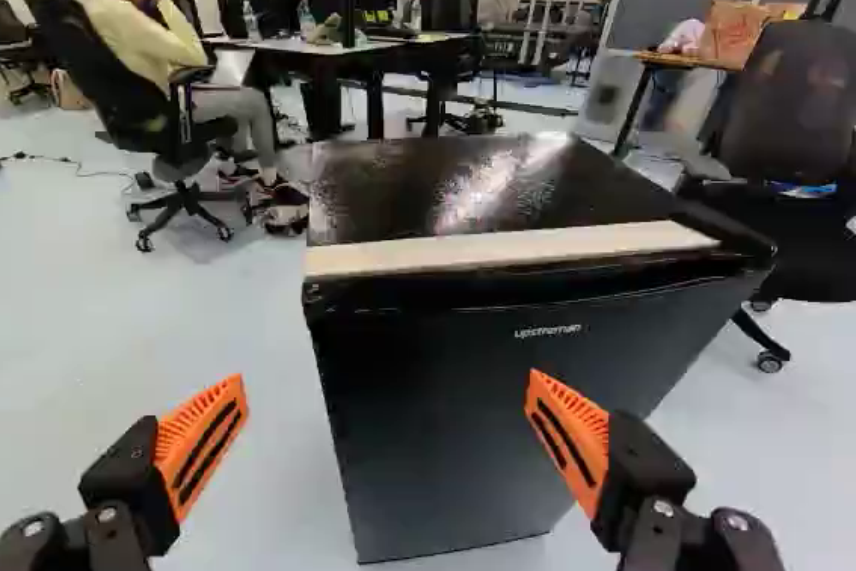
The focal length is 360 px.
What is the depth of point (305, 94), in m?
3.314
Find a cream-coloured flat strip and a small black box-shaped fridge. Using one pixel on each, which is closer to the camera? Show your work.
Cream-coloured flat strip: pixel (511, 246), depth: about 35.9 cm
Small black box-shaped fridge: pixel (440, 425), depth: about 45.6 cm
Compare the depths: 35.9 < 45.6
Closer: cream-coloured flat strip
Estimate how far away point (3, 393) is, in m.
1.196
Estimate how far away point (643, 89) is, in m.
2.448
